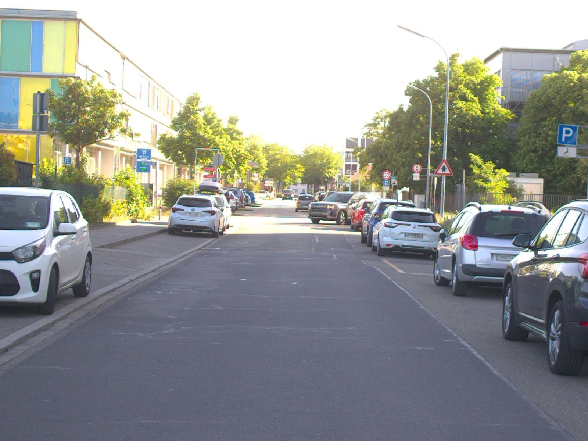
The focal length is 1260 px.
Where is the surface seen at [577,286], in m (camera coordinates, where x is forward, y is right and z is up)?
(10.85, 2.44, -0.57)

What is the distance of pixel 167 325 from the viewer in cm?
1472

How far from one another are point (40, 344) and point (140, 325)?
6.39ft

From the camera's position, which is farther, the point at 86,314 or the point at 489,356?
the point at 86,314

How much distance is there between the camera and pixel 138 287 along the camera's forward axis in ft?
65.5

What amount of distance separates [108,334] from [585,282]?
5339mm

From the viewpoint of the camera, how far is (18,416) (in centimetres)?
882

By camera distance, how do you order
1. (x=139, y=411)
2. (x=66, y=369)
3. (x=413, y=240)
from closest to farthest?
(x=139, y=411) < (x=66, y=369) < (x=413, y=240)

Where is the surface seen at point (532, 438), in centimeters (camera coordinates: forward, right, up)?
(849, 161, -146)

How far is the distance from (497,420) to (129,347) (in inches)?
188

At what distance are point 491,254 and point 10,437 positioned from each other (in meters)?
12.5

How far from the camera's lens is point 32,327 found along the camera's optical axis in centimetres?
1384

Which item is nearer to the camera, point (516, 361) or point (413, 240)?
point (516, 361)

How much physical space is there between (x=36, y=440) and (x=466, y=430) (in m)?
2.88

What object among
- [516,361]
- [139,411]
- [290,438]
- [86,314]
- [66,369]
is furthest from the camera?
[86,314]

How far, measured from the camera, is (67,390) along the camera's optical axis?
9.97 meters

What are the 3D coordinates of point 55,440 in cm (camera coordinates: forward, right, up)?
(806, -152, -139)

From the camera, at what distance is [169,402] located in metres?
9.45

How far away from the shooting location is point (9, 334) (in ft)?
43.2

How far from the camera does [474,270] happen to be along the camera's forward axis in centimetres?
1980

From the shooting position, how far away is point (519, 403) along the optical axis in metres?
9.88

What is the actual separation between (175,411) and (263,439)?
1.12 metres
